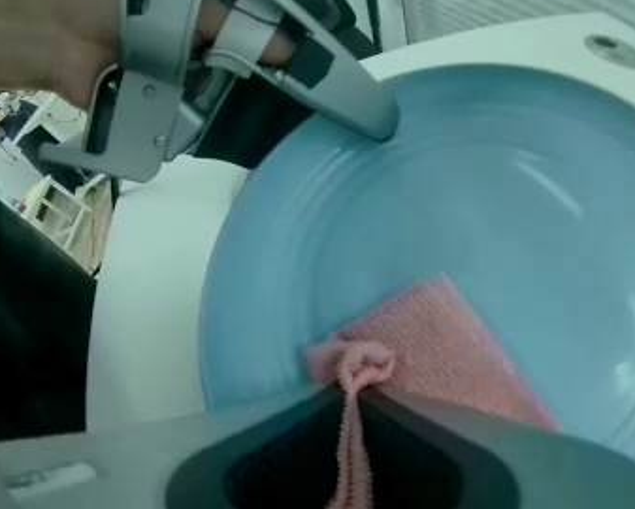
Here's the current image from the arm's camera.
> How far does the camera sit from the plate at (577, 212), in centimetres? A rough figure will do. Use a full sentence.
The plate at (577, 212) is at a depth of 11 centimetres.
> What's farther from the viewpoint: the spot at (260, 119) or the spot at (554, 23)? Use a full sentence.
Of the spot at (260, 119) and the spot at (554, 23), the camera is farther from the spot at (554, 23).
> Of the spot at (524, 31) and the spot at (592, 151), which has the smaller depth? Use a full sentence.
Of the spot at (524, 31) and the spot at (592, 151), the camera is closer to the spot at (592, 151).
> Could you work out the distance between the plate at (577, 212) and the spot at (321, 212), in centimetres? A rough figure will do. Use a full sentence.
A string stretched from the plate at (577, 212) to the spot at (321, 212) would measure 14 centimetres.
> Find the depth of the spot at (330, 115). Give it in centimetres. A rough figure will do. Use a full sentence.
Measured from the camera, the spot at (330, 115) is 14 centimetres away.
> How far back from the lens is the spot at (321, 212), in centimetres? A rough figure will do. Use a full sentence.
In camera coordinates, the spot at (321, 212) has a depth of 15 centimetres.
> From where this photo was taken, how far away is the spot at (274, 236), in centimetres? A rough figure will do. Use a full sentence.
The spot at (274, 236) lies at roughly 15 centimetres from the camera.
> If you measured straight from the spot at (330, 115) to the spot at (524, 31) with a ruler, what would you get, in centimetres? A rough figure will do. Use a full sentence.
The 3D distance between the spot at (330, 115) and the spot at (524, 31) comes to 25 centimetres.
